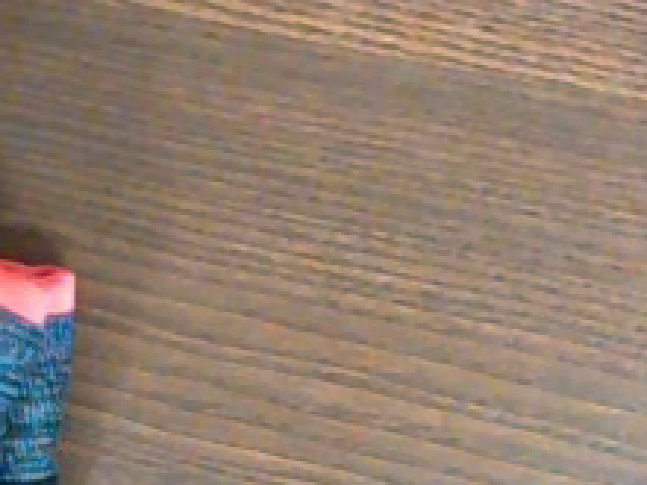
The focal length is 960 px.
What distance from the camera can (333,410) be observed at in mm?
223

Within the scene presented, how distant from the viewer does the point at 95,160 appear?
230 millimetres

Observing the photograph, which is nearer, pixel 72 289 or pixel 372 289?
pixel 72 289

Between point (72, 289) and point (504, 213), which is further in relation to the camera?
point (504, 213)

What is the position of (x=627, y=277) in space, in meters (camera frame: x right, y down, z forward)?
(0.070, 0.009, 0.226)

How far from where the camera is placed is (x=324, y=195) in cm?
22.9

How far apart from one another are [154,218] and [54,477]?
2.56 inches

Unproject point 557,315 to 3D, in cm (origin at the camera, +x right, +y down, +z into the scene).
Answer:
(5.4, 1.7, 22.5)

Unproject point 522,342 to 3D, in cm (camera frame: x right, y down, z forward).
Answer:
(4.6, 2.4, 22.5)

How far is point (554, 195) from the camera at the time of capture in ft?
0.748

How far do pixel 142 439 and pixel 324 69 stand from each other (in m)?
0.098

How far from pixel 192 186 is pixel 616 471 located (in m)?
0.119

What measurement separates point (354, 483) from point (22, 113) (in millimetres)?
119

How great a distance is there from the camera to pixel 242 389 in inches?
8.80

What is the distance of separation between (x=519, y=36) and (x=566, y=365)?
7.8cm

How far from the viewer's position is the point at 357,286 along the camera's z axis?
0.742 feet

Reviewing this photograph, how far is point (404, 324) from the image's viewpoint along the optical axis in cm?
22.5

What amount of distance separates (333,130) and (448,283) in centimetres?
4.5

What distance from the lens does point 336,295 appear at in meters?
0.226

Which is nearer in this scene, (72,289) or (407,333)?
(72,289)

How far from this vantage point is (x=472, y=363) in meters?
0.224
